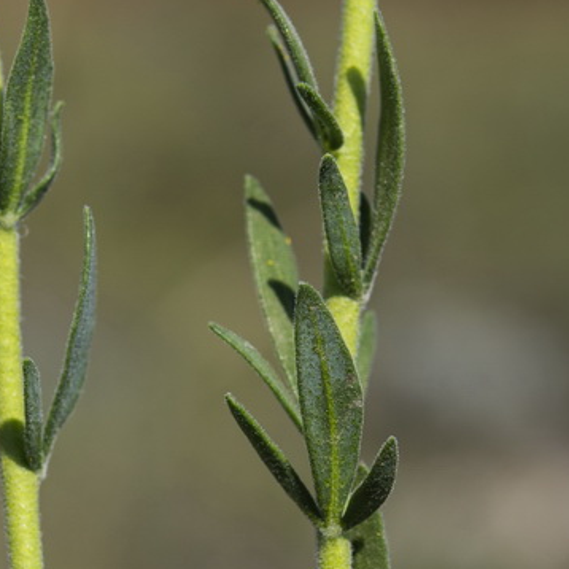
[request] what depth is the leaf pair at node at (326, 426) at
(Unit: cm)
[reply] It's about 12.1 centimetres away.
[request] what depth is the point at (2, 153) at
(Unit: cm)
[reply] It's about 12.6 centimetres away.
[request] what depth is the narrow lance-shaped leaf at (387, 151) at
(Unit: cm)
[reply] It's about 12.4 centimetres away.
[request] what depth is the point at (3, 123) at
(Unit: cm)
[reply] It's about 12.6 centimetres away.
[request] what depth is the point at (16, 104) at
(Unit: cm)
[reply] It's about 12.6 centimetres away.
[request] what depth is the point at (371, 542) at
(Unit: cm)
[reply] It's about 12.9 centimetres away.
